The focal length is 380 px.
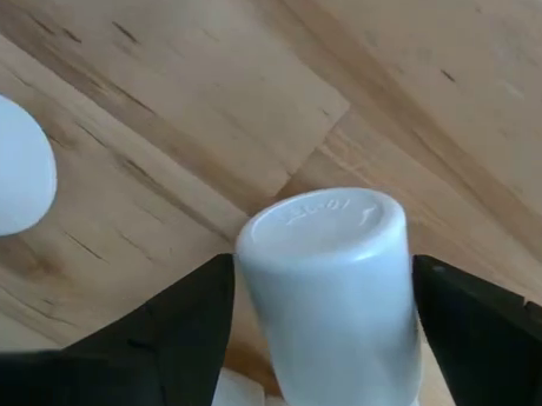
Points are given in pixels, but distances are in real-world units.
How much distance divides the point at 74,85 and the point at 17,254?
0.217ft

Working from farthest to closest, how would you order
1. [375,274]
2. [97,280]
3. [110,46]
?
[97,280] > [110,46] > [375,274]

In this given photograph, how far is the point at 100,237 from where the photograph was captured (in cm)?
12.6

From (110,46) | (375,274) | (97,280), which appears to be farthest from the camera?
(97,280)

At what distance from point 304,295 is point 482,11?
0.076 metres

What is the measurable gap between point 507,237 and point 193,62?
99 mm

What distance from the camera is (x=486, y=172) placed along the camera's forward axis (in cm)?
9.8

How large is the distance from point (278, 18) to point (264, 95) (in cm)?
1.9

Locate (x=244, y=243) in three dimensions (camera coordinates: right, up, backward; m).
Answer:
(-0.006, -0.009, -0.091)

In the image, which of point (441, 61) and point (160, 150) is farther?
point (160, 150)

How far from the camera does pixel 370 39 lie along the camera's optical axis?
3.57 inches

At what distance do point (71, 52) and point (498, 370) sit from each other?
0.406ft

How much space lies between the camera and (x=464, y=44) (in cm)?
8.7

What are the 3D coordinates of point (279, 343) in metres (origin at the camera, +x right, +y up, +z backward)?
(0.002, -0.034, -0.092)

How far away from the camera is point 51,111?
0.112m

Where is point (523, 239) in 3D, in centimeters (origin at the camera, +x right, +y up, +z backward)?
(7.2, -1.0, -10.4)

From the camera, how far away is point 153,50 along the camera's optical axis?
100 mm

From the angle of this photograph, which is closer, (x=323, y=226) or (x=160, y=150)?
(x=323, y=226)

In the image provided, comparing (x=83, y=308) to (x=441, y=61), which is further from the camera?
(x=83, y=308)

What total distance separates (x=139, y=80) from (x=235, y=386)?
3.78 inches

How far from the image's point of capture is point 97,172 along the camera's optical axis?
117mm

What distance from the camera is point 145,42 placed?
10.0cm

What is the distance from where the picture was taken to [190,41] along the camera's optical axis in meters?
0.098
